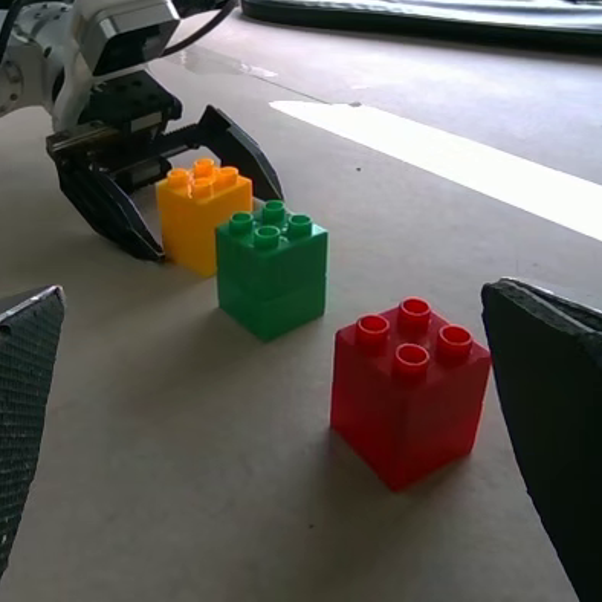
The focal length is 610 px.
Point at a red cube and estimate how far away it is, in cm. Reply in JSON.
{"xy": [410, 388], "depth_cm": 15.7}
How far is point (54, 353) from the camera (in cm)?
9.7
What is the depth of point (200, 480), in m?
0.175
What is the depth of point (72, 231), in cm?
30.8
